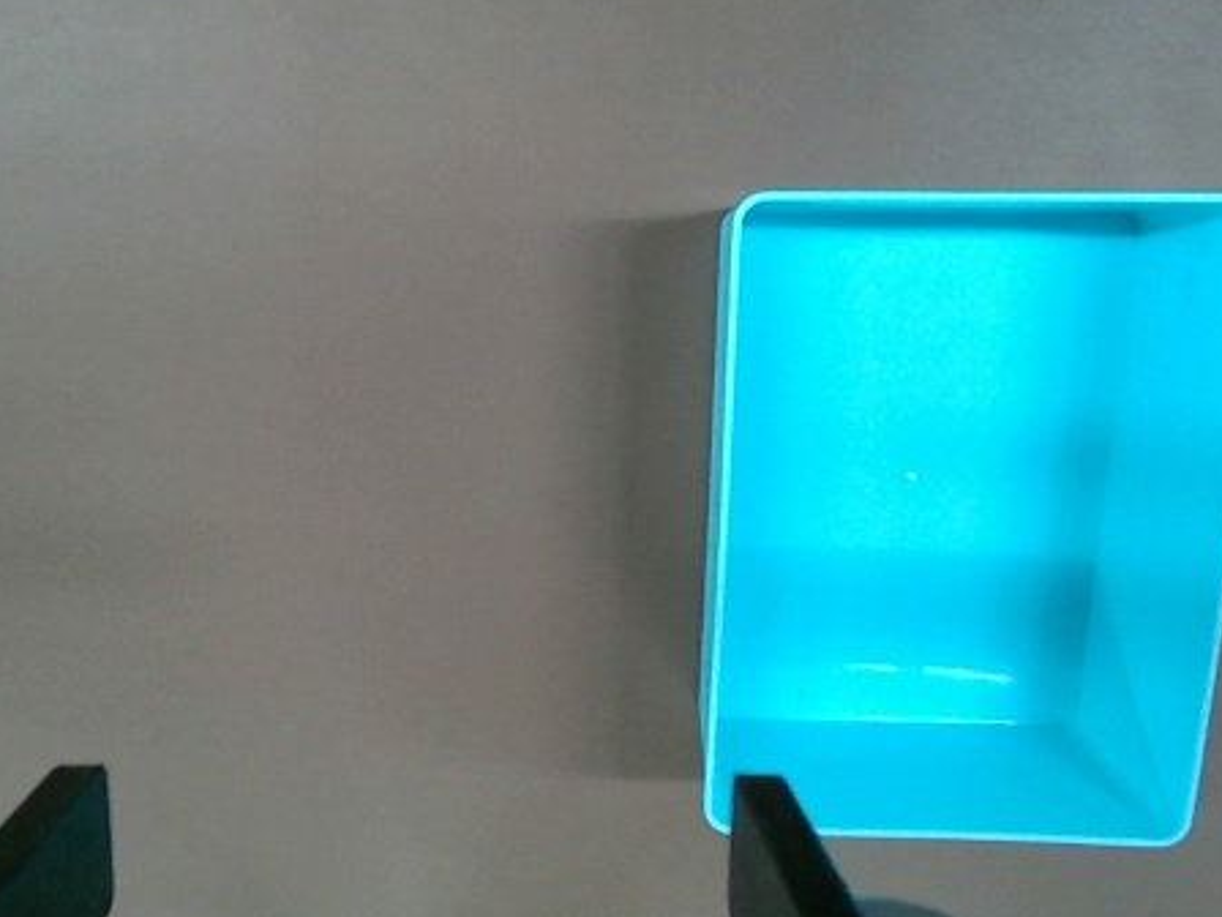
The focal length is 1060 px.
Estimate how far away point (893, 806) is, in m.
0.515
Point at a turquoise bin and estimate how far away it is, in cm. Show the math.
Location: (988, 402)
Opposite edges: (976, 835), (1006, 195)
Size in the image = √((1006 − 976)² + (835 − 195)²) = 641 px
True size ≈ 31.1 cm
Distance from the camera = focal length × true size / size in the image = 1060 × 31.1 / 641 = 51.4 cm
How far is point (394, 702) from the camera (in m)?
0.596
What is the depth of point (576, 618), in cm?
58.0
